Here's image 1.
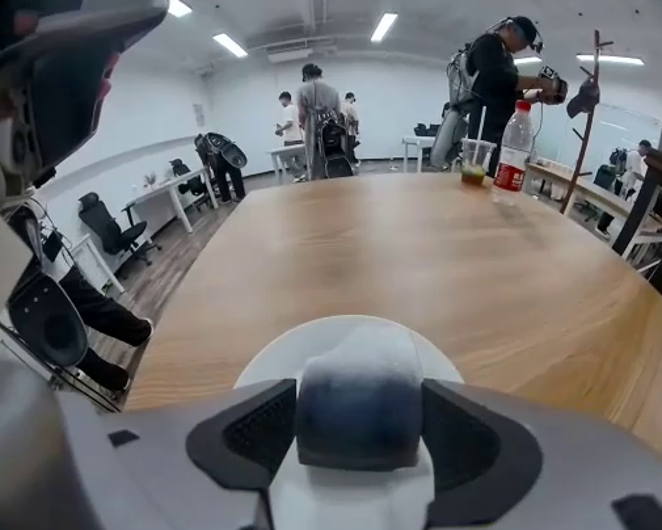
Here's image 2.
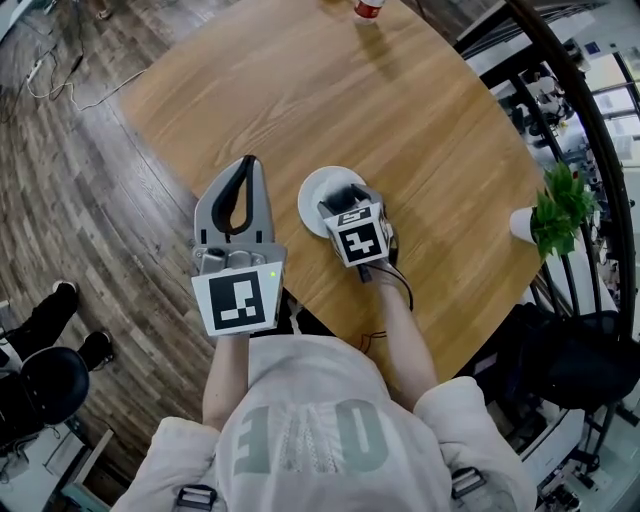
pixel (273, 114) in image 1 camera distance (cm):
463.5
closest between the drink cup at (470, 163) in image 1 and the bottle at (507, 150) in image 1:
bottle
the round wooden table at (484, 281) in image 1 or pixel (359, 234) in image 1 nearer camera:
round wooden table at (484, 281) in image 1
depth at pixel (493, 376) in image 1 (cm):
11.0
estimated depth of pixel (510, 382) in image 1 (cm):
10.1
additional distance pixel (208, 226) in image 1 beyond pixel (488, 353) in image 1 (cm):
266.2
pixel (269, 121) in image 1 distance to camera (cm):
472.5
